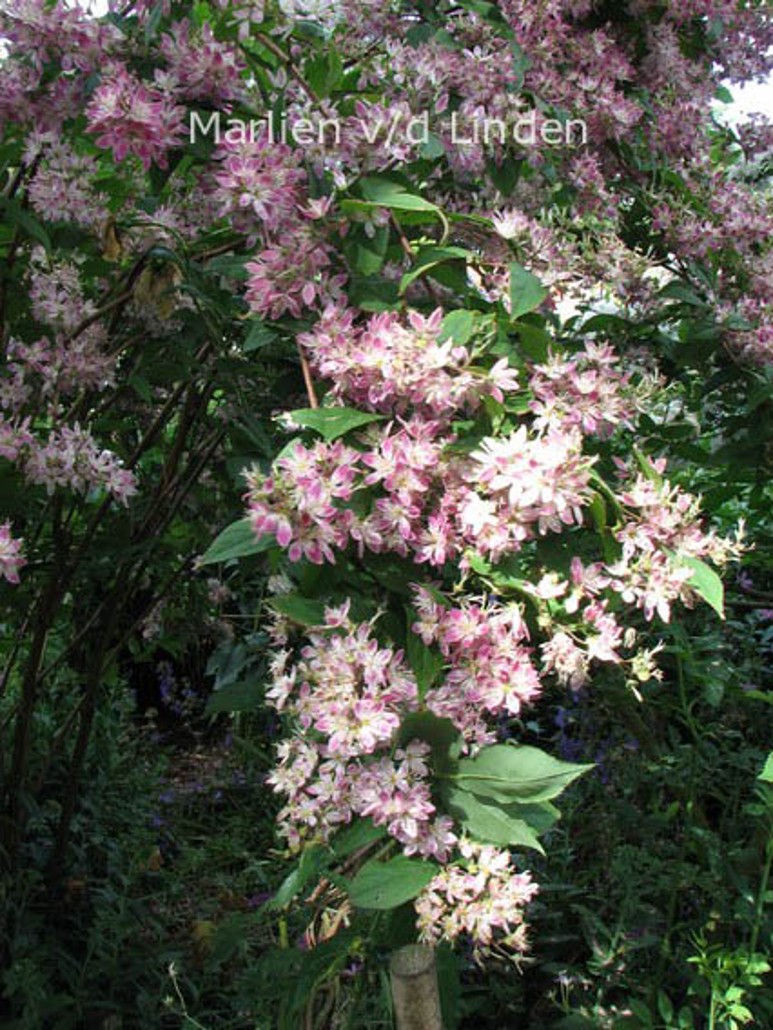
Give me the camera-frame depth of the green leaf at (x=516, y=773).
~1104 mm

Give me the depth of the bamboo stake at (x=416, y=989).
~1151 mm

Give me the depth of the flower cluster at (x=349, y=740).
~1106 mm

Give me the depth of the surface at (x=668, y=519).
~1186 mm

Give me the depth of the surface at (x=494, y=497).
~1132 mm

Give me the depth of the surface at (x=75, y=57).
~1397 mm

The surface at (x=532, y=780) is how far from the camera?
~1089 mm

